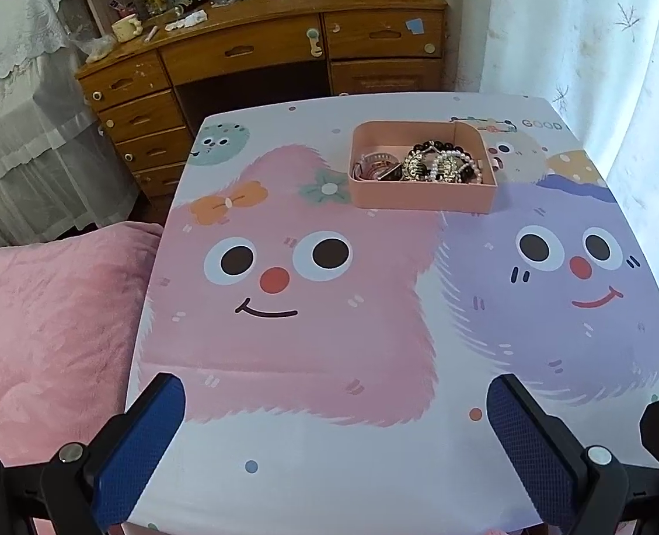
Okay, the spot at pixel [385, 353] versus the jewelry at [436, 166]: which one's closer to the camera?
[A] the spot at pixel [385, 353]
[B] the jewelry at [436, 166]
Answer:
[A]
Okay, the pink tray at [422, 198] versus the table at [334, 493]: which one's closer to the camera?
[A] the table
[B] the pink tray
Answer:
[A]
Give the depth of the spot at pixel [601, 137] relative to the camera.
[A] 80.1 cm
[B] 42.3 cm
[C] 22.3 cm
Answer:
[B]
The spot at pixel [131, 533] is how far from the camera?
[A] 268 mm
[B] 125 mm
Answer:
[A]
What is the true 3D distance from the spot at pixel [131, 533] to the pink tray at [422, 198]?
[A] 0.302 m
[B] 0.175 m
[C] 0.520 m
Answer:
[C]
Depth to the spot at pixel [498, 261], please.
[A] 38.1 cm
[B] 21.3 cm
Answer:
[A]
